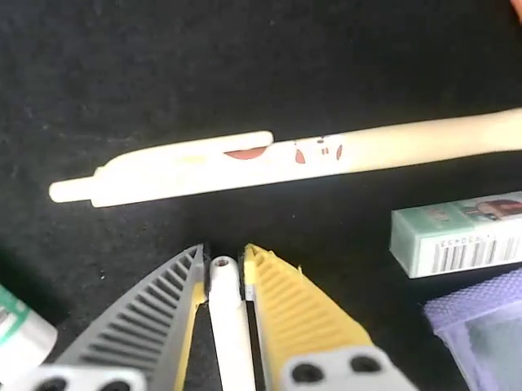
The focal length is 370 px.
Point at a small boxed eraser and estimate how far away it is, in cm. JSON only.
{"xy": [457, 239], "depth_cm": 12.3}
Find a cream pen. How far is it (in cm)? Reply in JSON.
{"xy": [285, 159], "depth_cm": 11.5}
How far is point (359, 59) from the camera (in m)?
0.11
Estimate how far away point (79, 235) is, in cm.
13.7
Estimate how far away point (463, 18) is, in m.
0.11
